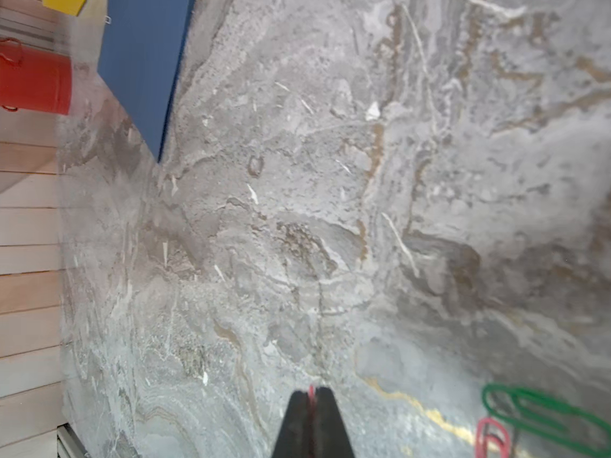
1. Tell me the distance from the viewpoint to the spot at pixel (6, 284).
~59.9 centimetres
2. Please report the distance between the lens and the spot at pixel (466, 97).
~10.6 centimetres
3. How far is the spot at pixel (524, 37) to the spot at pixel (300, 421)?
~10.8 centimetres
4. Say the depth of the spot at pixel (300, 421).
~8.2 centimetres
5. What depth would a depth sensor at the camera report for the spot at pixel (224, 199)?
~20.4 centimetres
6. Give the depth of the spot at pixel (524, 37) relative to the camera.
~9.4 centimetres
7. At what distance from the camera does the spot at pixel (351, 299) appear?
~14.3 centimetres
8. Tell me the distance between the camera and the spot at pixel (171, 156).
~25.2 centimetres
